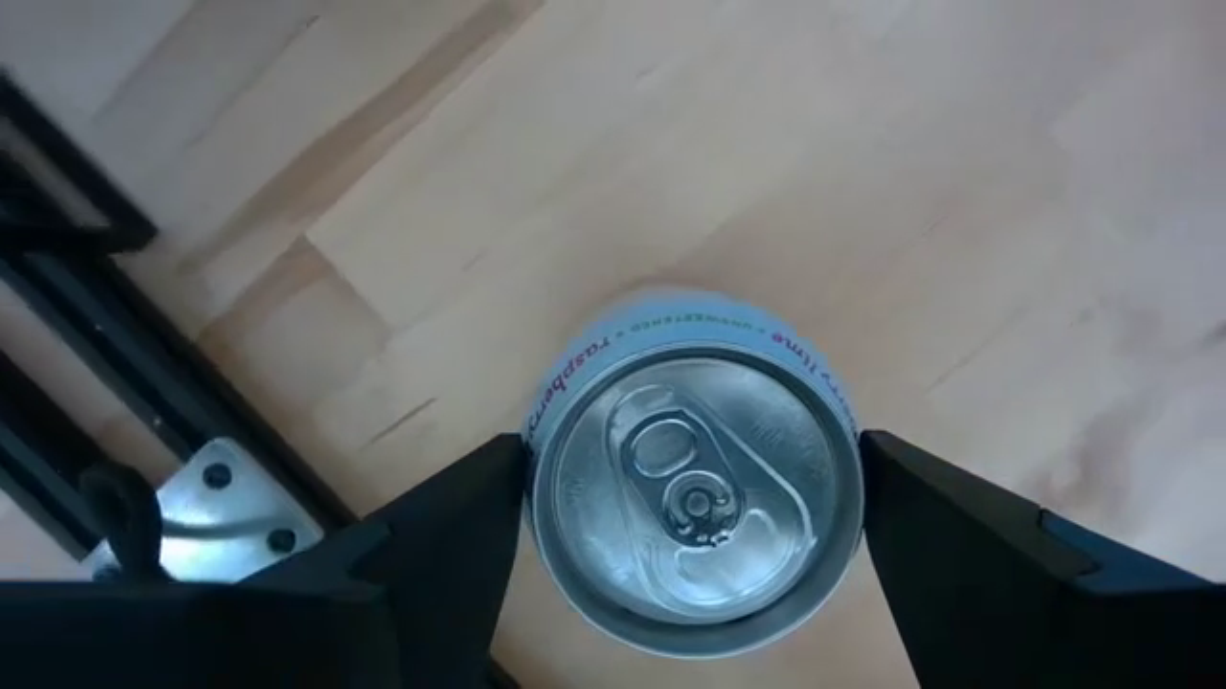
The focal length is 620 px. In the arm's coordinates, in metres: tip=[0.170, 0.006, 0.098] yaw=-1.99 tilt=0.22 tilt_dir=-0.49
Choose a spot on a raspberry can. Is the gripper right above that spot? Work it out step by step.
Raspberry can: at (688, 487)
Spot straight below the gripper: (676, 459)
Gap right in the image ≈ 0.002 m
Gap up in the image ≈ -0.004 m
Image right, in the arm's axes = (cos(yaw), sin(yaw)) = (cos(-1.99), sin(-1.99)) = (-0.407, -0.913)
Image up, in the arm's axes = (-sin(yaw), cos(yaw)) = (0.913, -0.407)
Move = gap right * image right + gap up * image up = 0.002 * (-0.407, -0.913) + (-0.004) * (0.913, -0.407) = (-0.004, 0.000) m
New position = tip + move = (0.170, 0.006) + (-0.004, 0.000) = (0.166, 0.006) m
Length of the move = sqrt((-0.004)^2 + 0.000^2) = 0.004 m
Lined up (within 0.02 m)? 0.004 < 0.02, so yes
